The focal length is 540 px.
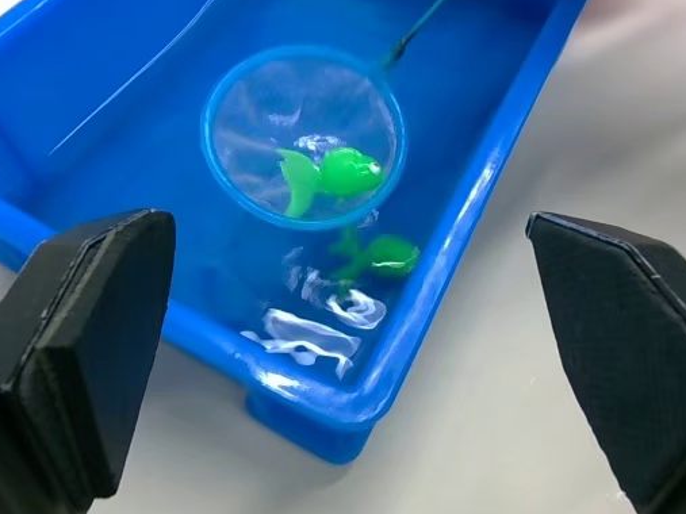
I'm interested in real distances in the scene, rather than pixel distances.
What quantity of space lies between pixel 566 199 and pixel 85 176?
0.212 meters

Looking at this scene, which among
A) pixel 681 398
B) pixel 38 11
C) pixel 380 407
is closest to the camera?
pixel 681 398

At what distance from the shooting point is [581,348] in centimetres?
8.4

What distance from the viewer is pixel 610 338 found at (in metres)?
0.076

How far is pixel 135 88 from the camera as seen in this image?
0.237m

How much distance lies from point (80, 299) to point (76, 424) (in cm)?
1.5

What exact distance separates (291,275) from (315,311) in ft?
0.057

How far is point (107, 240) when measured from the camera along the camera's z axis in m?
0.071

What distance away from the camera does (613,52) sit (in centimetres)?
30.2

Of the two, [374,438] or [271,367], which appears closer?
[271,367]

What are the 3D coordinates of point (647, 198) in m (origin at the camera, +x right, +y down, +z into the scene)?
(0.143, -0.028, 0.253)

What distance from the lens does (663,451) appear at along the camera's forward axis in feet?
0.217

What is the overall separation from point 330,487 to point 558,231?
13.2 centimetres

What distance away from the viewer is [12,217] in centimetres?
14.9

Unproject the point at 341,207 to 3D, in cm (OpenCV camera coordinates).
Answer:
(-0.1, -1.8, 19.3)

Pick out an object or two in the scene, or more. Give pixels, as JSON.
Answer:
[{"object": "green toy fish", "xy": [333, 175]}, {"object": "net", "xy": [305, 135]}]

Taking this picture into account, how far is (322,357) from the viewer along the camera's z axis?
7.64 inches

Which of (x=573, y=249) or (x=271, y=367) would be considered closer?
(x=573, y=249)
